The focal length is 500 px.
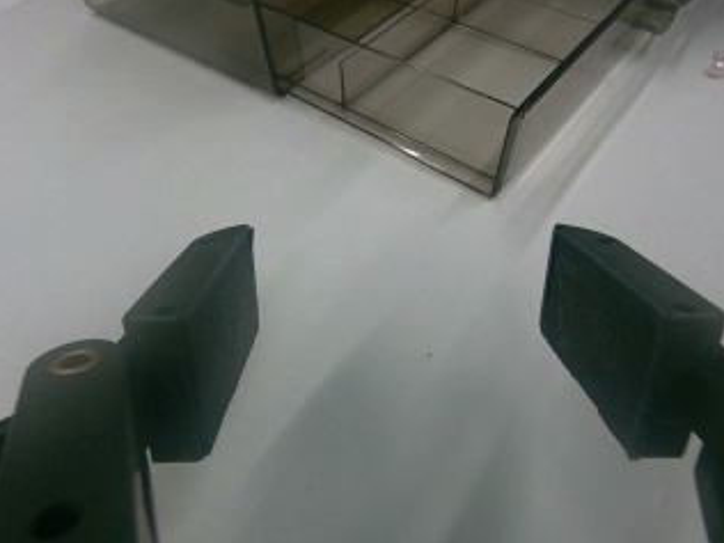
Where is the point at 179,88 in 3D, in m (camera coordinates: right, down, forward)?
(-0.074, -0.074, 0.202)

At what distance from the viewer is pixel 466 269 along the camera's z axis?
0.14m

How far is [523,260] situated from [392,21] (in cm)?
13.8

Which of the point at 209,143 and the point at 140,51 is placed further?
the point at 140,51

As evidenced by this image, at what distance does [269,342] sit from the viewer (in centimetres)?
12.9

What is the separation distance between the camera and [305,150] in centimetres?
17.3

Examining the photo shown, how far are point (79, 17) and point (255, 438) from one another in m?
0.24

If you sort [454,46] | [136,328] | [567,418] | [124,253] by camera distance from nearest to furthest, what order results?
[136,328] < [567,418] < [124,253] < [454,46]

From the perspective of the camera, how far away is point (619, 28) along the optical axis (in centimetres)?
16.8

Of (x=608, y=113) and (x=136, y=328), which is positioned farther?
(x=608, y=113)

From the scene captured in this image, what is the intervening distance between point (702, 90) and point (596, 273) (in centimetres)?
14.8

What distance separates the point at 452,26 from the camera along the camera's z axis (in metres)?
0.22

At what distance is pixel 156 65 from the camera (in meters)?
0.21

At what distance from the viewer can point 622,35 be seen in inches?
7.06

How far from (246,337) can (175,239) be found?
6.8 cm

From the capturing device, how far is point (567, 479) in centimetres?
10.4

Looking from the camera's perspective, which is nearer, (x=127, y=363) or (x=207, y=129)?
(x=127, y=363)

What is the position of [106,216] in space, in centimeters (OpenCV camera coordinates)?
(-8.2, -1.8, 16.1)

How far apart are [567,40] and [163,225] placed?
0.17 meters

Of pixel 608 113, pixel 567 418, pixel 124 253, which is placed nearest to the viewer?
pixel 567 418

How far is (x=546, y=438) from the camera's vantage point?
0.359ft

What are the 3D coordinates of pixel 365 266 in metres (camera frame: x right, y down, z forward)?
(0.001, -0.001, 0.142)

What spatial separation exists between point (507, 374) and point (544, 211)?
5.6 cm
